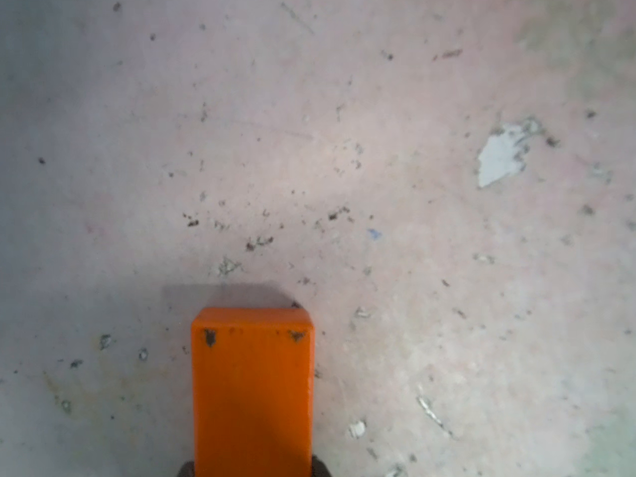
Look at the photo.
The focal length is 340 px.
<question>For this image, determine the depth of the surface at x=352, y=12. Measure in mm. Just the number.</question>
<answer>83</answer>
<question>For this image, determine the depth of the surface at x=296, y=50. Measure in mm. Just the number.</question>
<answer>82</answer>
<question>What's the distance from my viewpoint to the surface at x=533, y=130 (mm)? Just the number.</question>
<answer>91</answer>
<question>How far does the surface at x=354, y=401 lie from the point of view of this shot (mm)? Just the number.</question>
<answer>90</answer>
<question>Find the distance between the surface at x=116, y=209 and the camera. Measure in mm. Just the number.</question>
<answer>78</answer>
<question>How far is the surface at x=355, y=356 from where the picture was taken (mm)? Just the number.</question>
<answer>89</answer>
